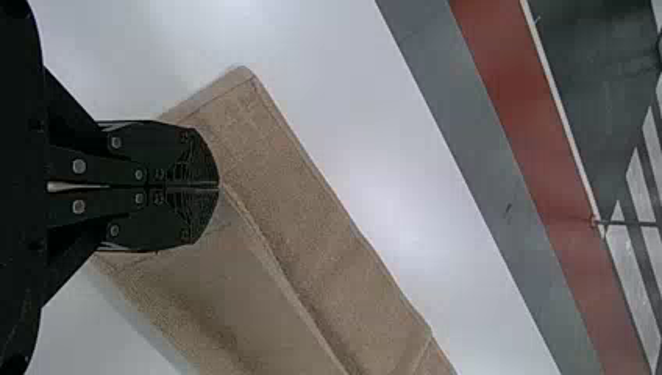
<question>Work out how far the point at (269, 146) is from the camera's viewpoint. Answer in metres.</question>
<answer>0.32</answer>
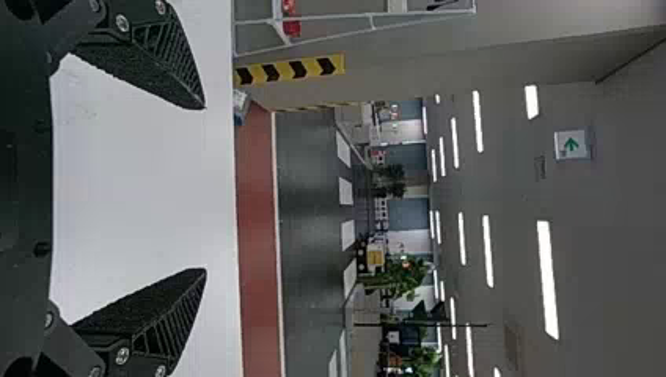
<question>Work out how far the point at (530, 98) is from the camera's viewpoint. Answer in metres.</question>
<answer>3.92</answer>
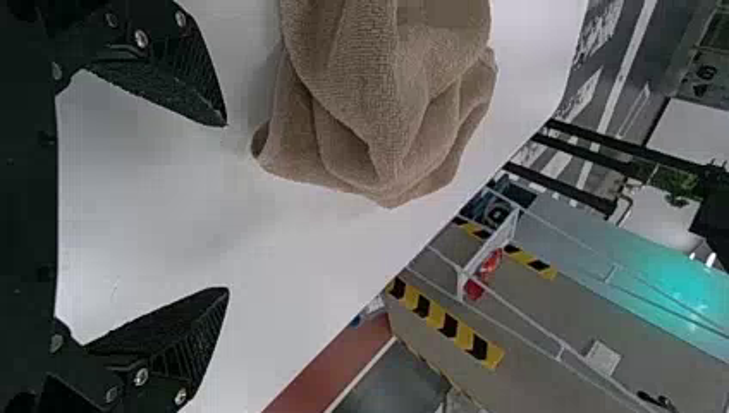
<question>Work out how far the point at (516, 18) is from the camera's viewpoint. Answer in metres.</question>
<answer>0.43</answer>
